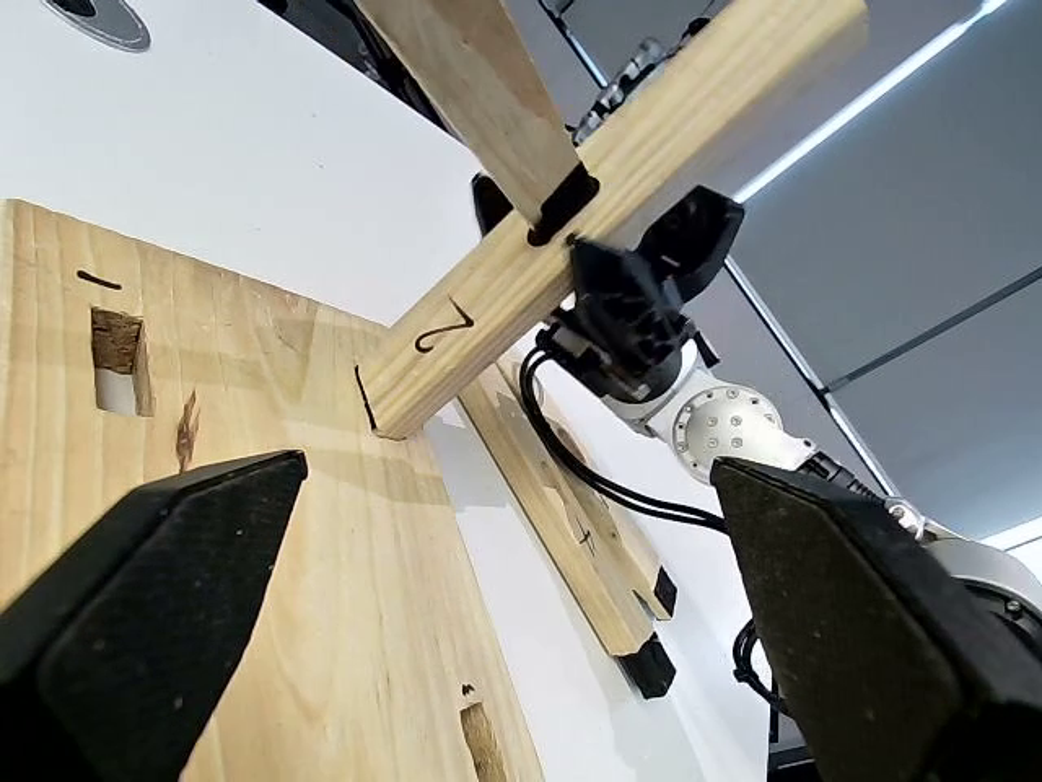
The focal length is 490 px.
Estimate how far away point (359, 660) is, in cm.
14.2
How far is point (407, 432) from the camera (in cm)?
21.1
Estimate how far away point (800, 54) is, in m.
0.15
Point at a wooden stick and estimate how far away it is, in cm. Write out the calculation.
Position in the image: (461, 48)
Opposite edges: (442, 115), (526, 51)
Size in the image = sqrt((526 - 442)**2 + (115 - 51)**2) = 106 px
Real size ~ 2.7 cm
Depth = focal length * real size / size in the image = 490 * 2.7 / 106 = 12.5 cm
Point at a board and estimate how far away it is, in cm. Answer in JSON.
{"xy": [370, 676], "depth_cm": 14.2}
